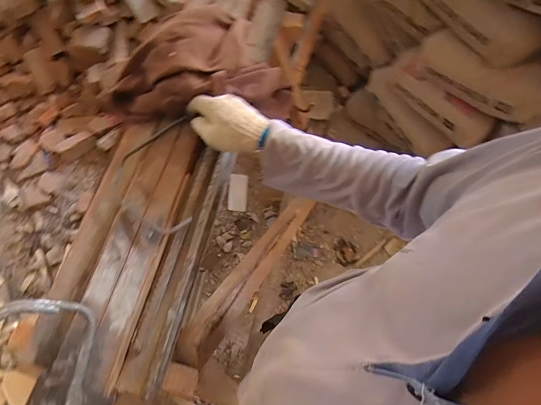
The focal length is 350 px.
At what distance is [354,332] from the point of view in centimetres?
27.5

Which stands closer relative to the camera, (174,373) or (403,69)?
(174,373)

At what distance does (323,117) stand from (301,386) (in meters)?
1.43

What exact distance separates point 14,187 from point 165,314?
4.046 ft

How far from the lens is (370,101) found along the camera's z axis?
1443mm

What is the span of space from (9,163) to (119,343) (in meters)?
1.26

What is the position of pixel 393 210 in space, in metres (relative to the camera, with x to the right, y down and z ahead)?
(0.151, 0.009, 0.453)

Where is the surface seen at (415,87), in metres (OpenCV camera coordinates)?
(0.455, -0.367, 1.145)

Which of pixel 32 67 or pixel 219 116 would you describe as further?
pixel 32 67

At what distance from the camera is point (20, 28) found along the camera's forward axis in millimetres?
1358

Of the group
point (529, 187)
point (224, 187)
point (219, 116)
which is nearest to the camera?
point (529, 187)

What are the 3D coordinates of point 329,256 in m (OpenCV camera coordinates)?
(0.228, 0.216, 1.433)

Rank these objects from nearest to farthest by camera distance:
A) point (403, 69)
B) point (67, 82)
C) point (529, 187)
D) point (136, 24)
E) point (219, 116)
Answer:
point (529, 187) < point (219, 116) < point (403, 69) < point (136, 24) < point (67, 82)

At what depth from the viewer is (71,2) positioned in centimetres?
121.1

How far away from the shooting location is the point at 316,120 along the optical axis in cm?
161.2

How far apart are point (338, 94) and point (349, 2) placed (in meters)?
0.43

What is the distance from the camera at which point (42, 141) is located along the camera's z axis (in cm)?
137.0

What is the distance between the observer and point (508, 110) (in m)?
0.96

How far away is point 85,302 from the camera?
1.551ft

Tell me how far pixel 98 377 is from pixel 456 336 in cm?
43.4

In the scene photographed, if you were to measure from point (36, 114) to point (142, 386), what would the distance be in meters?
1.44

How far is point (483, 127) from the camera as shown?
111.2cm
